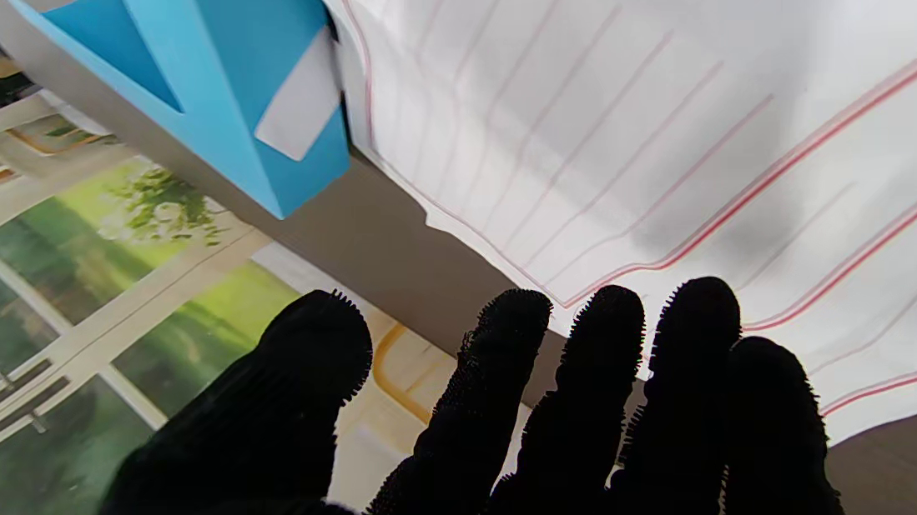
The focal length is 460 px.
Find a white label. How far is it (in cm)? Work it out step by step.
Location: (300, 99)
Endpoints: (273, 148), (332, 61)
Size in pixels = √((332 − 273)² + (148 − 61)²) = 105 px
True size ≈ 5.1 cm
Distance = focal length × true size / size in pixels = 460 × 5.1 / 105 = 22.3 cm
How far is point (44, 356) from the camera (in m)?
0.436
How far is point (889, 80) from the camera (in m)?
0.103
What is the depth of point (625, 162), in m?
0.158
